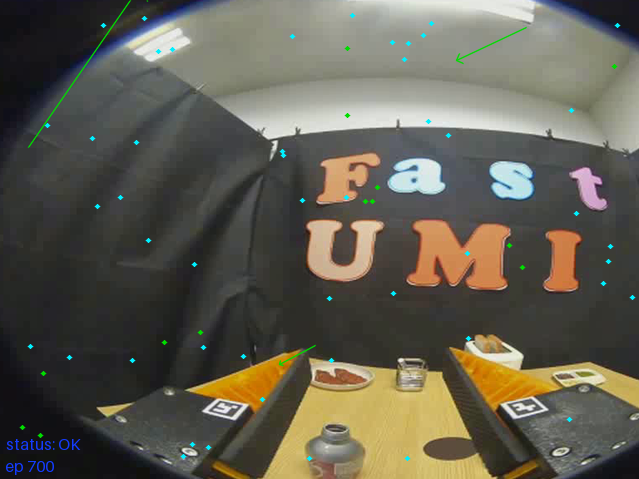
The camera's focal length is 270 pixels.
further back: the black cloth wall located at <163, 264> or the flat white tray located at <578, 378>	the black cloth wall
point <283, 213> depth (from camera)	136.4 cm
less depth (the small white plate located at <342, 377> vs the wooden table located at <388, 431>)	the wooden table
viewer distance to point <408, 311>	98.7 cm
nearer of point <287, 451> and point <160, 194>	point <287, 451>
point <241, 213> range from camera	137.4 cm
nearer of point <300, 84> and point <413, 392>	point <413, 392>
